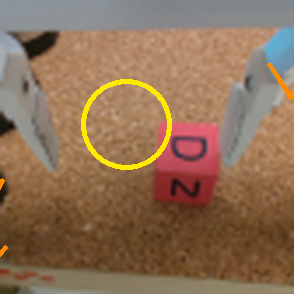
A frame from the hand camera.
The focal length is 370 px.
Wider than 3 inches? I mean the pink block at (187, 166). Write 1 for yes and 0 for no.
0
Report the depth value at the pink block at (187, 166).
7.8 inches.
